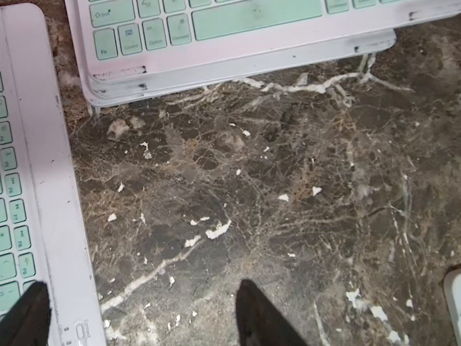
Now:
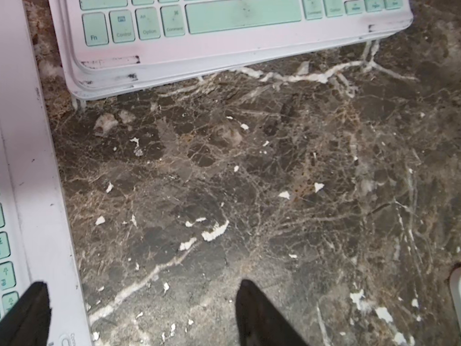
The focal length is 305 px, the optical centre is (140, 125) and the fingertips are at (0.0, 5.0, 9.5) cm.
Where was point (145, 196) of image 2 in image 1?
[153, 196]
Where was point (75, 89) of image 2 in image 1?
[91, 97]
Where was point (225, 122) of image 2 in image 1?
[228, 128]
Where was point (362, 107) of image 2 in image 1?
[359, 116]
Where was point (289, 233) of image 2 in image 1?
[288, 233]
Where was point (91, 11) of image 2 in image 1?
[101, 28]
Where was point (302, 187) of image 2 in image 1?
[301, 190]
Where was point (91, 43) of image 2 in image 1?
[102, 57]
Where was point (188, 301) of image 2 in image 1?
[192, 294]
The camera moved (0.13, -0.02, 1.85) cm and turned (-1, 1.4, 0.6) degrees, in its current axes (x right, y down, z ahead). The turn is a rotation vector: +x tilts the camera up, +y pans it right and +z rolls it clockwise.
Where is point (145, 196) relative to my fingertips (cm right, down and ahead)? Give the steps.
In image 1: (153, 196)
Lens distortion: small
Corrected for the turn = (153, 196) rotated by (1, -1.4, -0.6) degrees = (146, 190)
Shift in y = 190 - 196 = -6 px, too small to triangulate
Estimated depth ≈ 20.4 cm
Right of the camera ≈ 0.3 cm
Down from the camera ≈ 4.5 cm
From the fingertips = (right, down, depth) - fingertips = (0.3, 4.5, 20.4) - (0.0, 5.0, 9.5) = (0.3, -0.5, 10.9) cm
Would closing now pinch that exact spot? no
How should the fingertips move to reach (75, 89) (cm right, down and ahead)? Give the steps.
In image 1: (91, 97)
Lens distortion: small
Corrected for the turn = (91, 97) rotated by (1, -1.4, -0.6) degrees = (83, 92)
Shift in x = 83 - 75 = 8 px, too small to triangulate
Estimated depth ≈ 19.1 cm
Right of the camera ≈ -4.1 cm
Down from the camera ≈ -2.1 cm
From the fingertips = (right, down, depth) - fingertips = (-4.1, -2.1, 19.1) - (0.0, 5.0, 9.5) = (-4.1, -7.1, 9.6) cm
Would closing now pinch that exact spot? no
